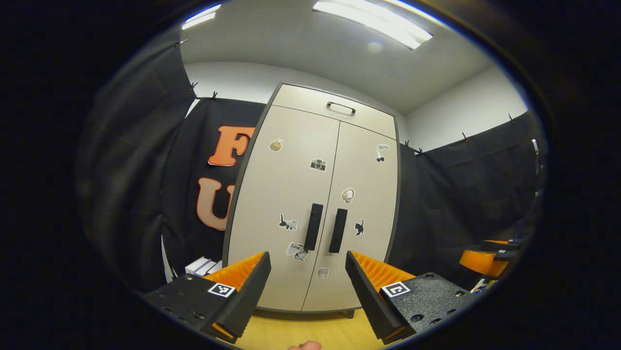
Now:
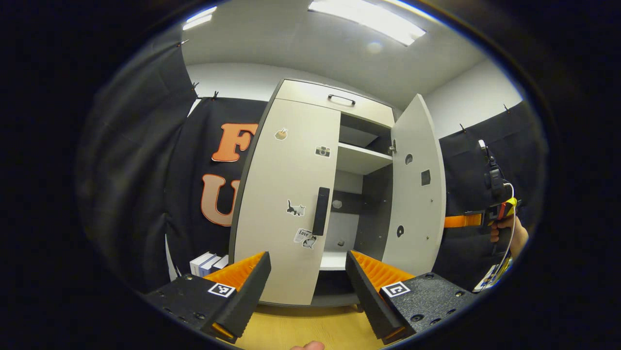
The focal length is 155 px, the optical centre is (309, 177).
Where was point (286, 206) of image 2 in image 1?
[279, 220]
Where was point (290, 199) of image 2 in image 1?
[283, 213]
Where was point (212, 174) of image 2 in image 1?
[208, 177]
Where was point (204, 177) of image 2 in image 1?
[201, 180]
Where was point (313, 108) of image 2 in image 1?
[311, 116]
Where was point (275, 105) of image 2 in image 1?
[272, 112]
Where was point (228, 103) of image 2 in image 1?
[226, 105]
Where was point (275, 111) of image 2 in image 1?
[272, 119]
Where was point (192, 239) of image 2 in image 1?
[188, 242]
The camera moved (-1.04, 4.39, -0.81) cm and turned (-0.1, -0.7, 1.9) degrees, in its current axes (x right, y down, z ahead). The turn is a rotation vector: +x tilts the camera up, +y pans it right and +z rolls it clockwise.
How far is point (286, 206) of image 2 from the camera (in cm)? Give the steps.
Same point in image 1: (279, 220)
Lens distortion: too large to triangulate
Depth by eye ~ 41.9 cm
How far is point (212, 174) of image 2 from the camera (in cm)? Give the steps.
Same point in image 1: (208, 177)
Lens distortion: too large to triangulate
Depth by eye ~ 80.1 cm
